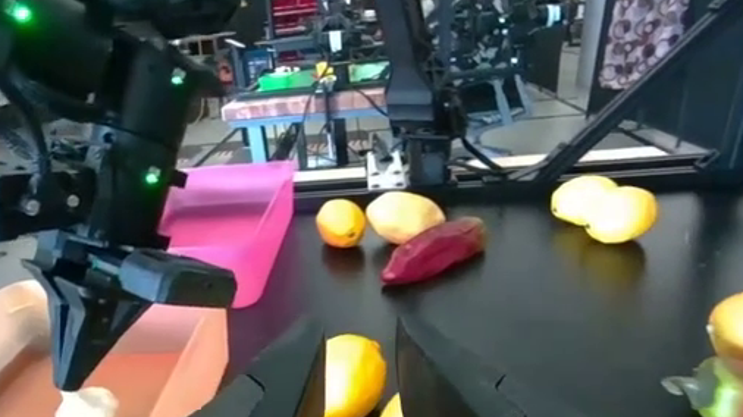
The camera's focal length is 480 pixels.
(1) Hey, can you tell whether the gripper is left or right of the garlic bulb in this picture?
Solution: right
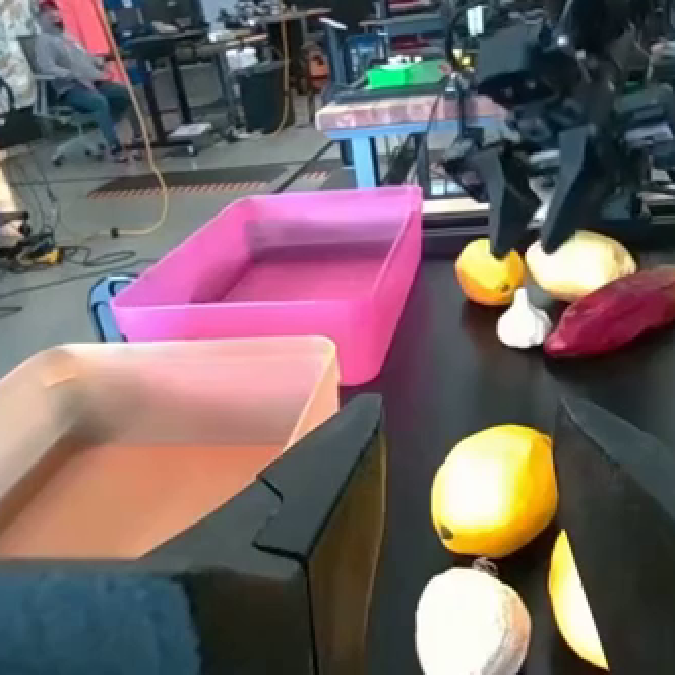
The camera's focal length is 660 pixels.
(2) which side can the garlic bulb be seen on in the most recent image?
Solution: right
